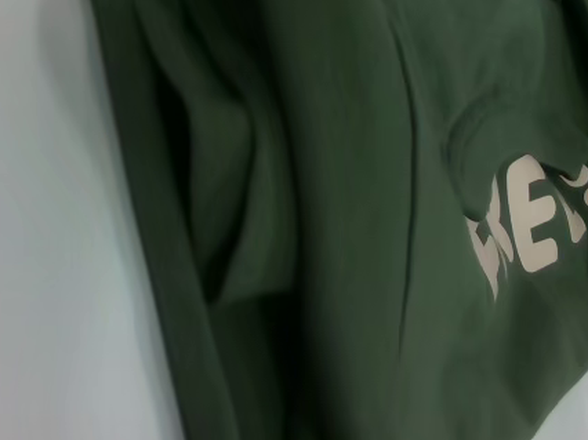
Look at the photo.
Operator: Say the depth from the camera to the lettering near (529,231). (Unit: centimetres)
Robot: 40.8 cm
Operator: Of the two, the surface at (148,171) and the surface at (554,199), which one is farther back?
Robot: the surface at (554,199)
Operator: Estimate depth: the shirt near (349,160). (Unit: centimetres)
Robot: 17.3 cm
